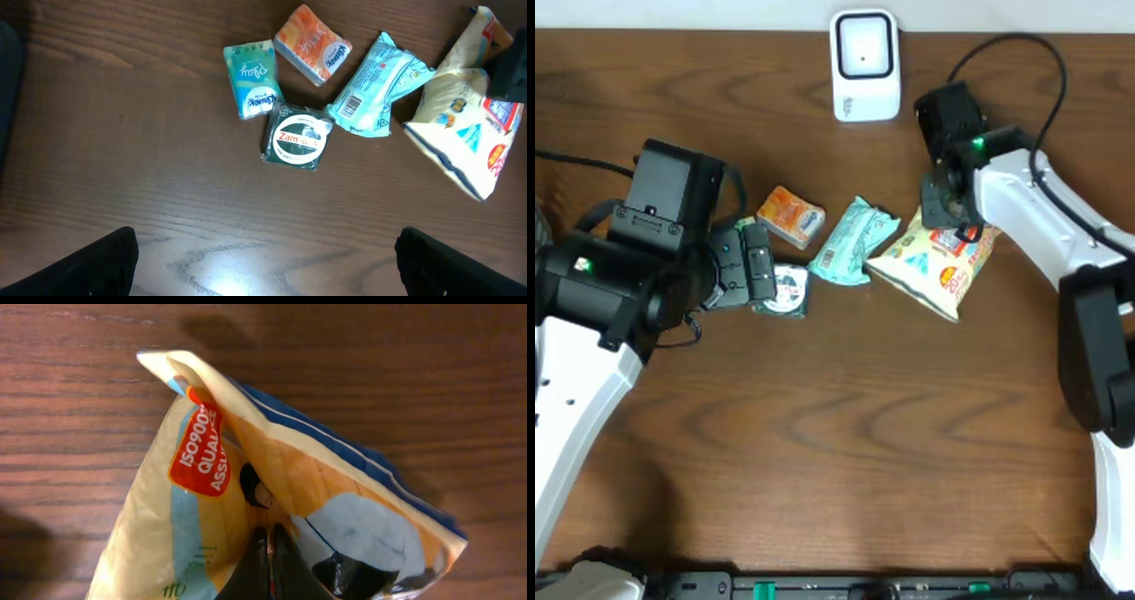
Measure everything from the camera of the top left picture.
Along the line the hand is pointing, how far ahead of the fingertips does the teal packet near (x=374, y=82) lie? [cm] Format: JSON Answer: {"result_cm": 22.1}
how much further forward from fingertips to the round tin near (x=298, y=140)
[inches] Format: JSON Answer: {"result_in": 7.1}
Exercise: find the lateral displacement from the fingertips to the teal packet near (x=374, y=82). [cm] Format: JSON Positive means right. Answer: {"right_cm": 11.9}
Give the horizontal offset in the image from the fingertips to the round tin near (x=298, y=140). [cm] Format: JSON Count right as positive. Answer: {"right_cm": 3.4}
